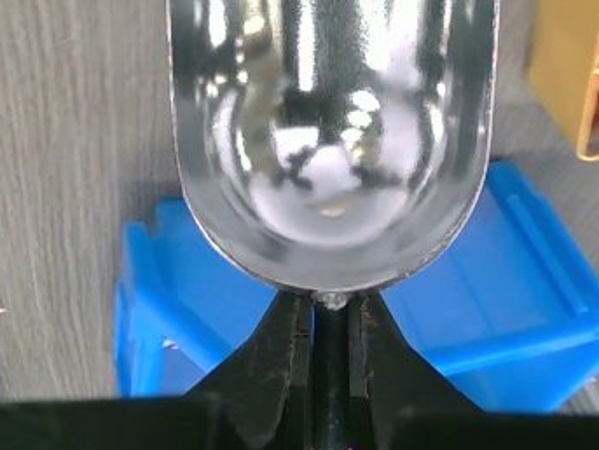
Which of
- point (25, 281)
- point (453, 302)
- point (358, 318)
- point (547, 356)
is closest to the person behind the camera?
point (358, 318)

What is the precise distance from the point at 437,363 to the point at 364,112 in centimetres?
4.5

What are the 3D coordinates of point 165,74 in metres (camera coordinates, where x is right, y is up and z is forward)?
(-0.050, 0.056, 0.258)

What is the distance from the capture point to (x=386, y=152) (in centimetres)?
11.7

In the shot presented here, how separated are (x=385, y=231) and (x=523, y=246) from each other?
9.47 inches

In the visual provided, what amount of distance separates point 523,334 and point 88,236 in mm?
200

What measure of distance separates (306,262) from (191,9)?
0.153 feet

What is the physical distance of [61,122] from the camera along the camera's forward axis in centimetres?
26.3

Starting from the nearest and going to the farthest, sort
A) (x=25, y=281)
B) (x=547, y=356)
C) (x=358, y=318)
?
(x=358, y=318) < (x=25, y=281) < (x=547, y=356)

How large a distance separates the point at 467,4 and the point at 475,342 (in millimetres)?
198

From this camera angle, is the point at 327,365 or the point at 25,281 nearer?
the point at 327,365

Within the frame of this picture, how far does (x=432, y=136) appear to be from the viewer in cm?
11.7

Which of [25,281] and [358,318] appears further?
[25,281]

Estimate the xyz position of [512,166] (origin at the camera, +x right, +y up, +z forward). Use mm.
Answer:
(118, 32, 369)

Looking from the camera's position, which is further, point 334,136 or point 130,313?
point 130,313

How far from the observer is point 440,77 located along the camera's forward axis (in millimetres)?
116

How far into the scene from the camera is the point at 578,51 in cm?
25.8

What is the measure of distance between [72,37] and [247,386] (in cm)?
18.5

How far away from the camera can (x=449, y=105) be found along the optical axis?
117 mm

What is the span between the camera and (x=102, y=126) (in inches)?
10.64

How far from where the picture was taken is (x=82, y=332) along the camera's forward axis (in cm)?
38.4

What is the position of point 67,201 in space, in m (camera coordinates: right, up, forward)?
(-0.098, 0.010, 0.298)

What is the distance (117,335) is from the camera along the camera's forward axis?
0.339 meters
